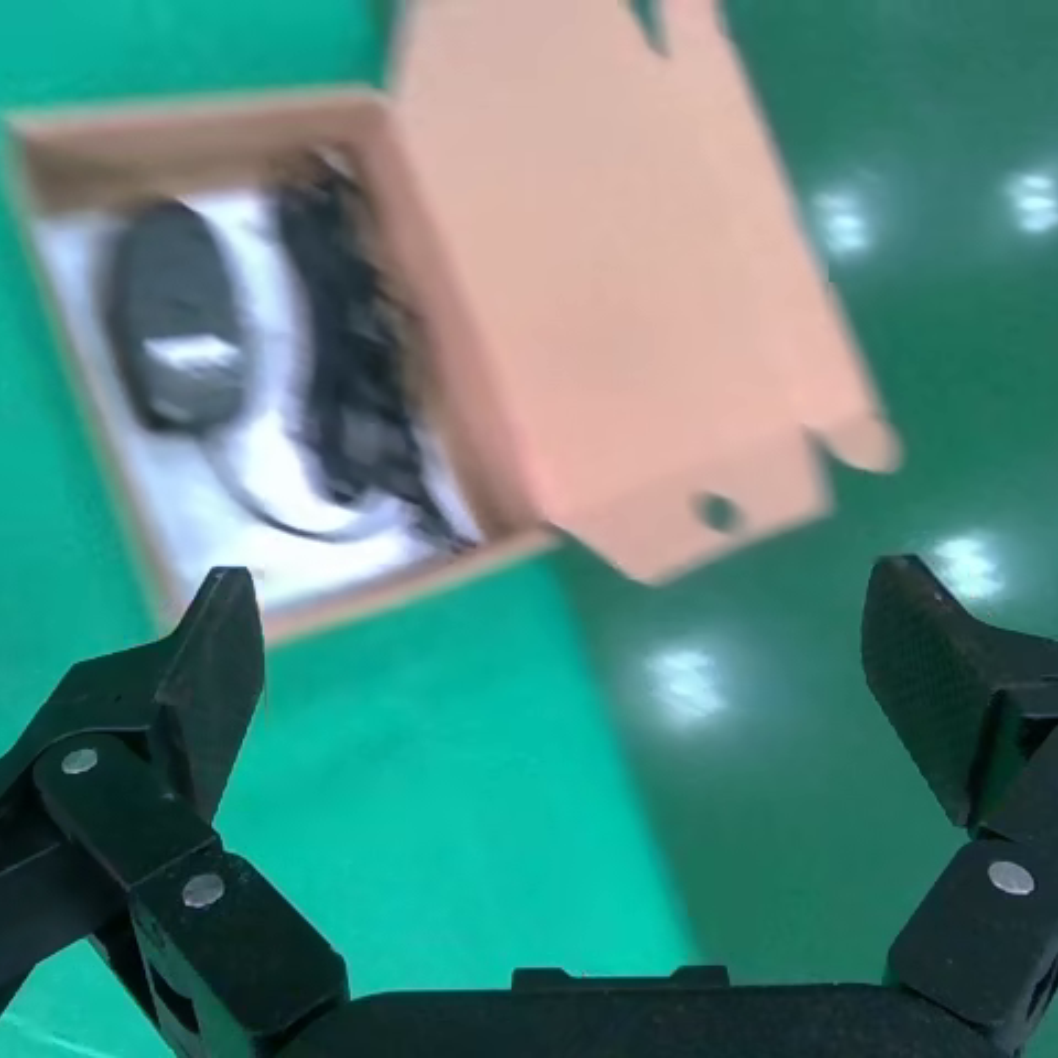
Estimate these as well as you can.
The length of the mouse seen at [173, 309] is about 11 centimeters.
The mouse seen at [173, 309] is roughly 6 centimeters across.
